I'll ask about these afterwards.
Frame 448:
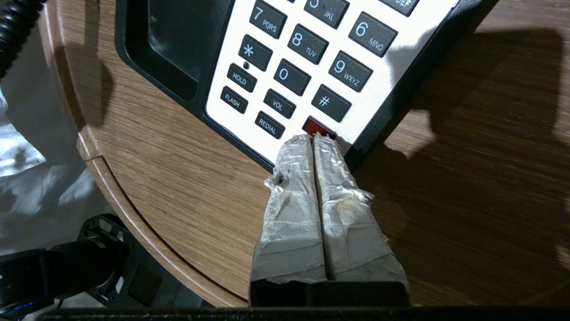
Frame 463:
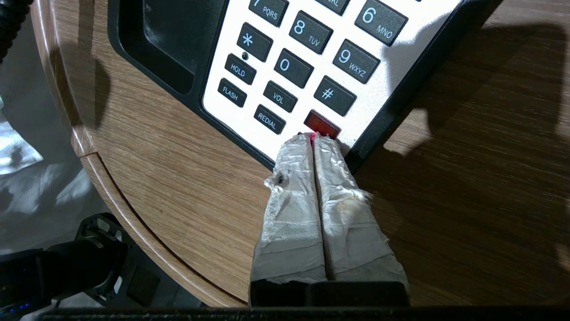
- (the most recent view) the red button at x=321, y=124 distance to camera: 5 inches
